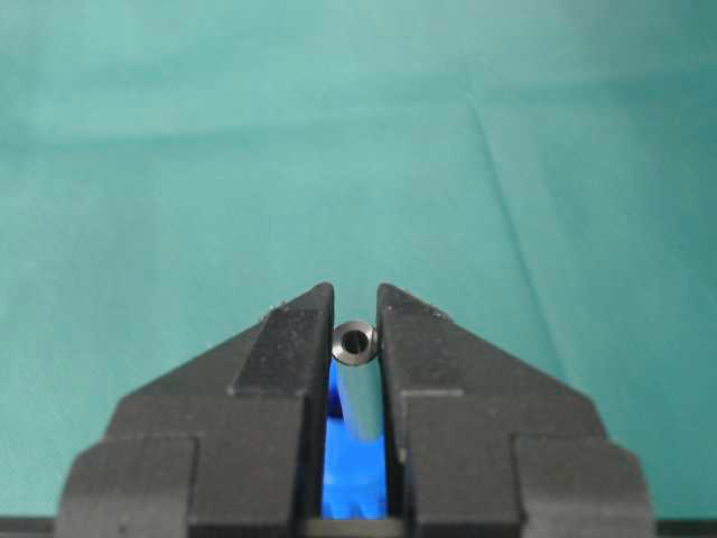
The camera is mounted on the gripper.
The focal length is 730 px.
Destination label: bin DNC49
[request] The shaft at pixel column 359, row 380 or point column 672, row 304: which one is nearer the camera?
[reply] shaft at pixel column 359, row 380
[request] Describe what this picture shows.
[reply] Two dark gripper fingers close around a small silver cylinder with a hole in its end, with a bright blue object below and a green cloth-like surface behind.
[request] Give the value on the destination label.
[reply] DNC49
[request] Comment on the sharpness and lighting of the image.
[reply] Evenly lit, slightly soft focus
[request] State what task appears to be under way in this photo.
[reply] A gripper seems to be holding or picking up a small metallic cylinder near a blue object.
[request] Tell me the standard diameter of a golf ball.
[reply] A standard golf ball is at least 42.67 mm in diameter.
[request] Distance of point column 633, row 20 from the lens? Report lengths in centimeters. Number only.
[reply] 38.2
